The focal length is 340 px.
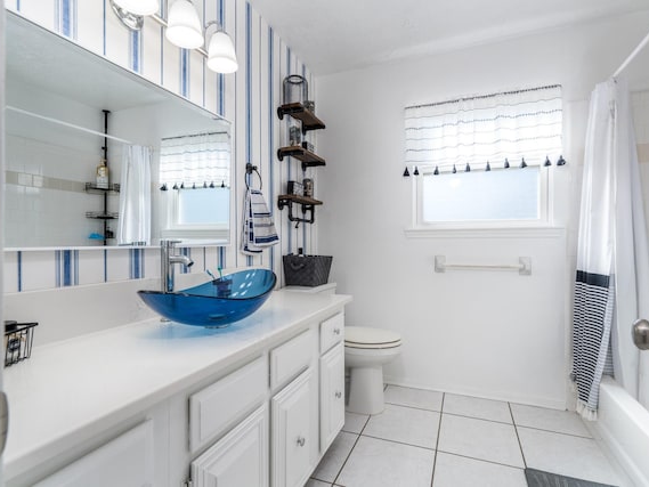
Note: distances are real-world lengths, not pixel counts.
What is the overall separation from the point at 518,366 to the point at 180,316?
2.18 m

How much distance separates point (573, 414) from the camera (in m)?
2.07

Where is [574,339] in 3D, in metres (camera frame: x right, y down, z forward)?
(1.51, 0.58, 1.99)

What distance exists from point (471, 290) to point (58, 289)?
2.26 m

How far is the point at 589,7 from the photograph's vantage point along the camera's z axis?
1952 mm

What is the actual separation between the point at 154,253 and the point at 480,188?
2081 mm

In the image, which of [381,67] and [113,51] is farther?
[381,67]

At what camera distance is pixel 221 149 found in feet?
5.75

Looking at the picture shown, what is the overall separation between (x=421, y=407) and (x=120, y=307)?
1881 millimetres

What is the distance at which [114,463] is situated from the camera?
652 mm

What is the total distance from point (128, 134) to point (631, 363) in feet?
8.36

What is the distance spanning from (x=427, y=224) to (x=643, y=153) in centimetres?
133

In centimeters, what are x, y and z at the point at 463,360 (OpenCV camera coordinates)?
(99, 84, 238)

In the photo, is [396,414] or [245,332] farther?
[396,414]

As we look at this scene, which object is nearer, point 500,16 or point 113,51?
point 113,51

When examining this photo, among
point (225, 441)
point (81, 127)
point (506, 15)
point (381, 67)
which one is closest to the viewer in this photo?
point (225, 441)

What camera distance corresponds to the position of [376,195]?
2.63 meters

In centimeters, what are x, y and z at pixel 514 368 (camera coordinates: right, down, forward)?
(128, 84, 224)

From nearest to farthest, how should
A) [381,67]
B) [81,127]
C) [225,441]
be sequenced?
[225,441], [81,127], [381,67]

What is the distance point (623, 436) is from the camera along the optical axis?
1535mm

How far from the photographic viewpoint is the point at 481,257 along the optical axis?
232 centimetres

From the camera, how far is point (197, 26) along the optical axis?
53.6 inches

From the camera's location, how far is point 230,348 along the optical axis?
98cm
